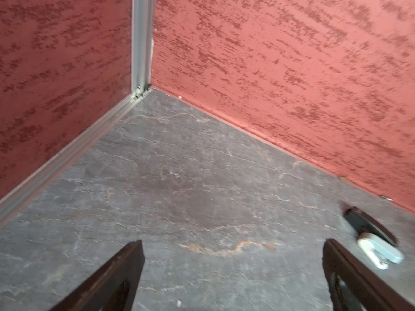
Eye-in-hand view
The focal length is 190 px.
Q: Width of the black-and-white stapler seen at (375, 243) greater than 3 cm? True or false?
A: true
